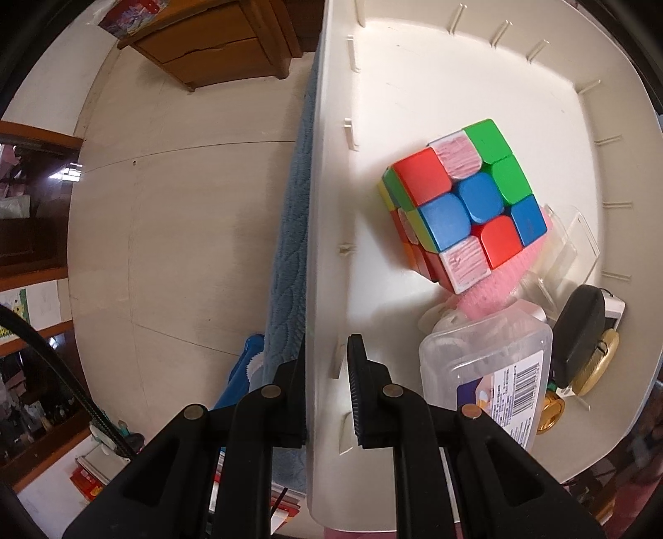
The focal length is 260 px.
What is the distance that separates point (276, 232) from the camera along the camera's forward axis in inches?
37.85

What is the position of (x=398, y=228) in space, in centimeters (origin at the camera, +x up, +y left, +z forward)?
(3.2, -4.2, 15.8)

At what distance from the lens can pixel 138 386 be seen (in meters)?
1.146

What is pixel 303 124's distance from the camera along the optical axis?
168 millimetres

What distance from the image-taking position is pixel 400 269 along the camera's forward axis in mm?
167

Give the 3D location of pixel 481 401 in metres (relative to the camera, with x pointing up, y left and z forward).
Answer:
(-0.060, -0.072, 0.098)

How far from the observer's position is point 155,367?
1105 mm

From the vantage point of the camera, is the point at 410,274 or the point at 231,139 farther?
the point at 231,139

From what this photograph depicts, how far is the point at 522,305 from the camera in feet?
0.464

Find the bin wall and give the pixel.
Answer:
(327, 249)

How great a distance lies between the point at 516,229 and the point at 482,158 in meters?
0.038

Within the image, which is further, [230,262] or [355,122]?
[230,262]

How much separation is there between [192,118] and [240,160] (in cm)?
41.5

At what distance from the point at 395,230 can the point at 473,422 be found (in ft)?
0.418

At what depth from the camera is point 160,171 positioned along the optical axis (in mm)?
957

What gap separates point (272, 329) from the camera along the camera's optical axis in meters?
0.188

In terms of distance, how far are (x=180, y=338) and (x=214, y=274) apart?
1.311 ft

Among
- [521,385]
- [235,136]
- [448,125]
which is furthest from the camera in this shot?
[235,136]
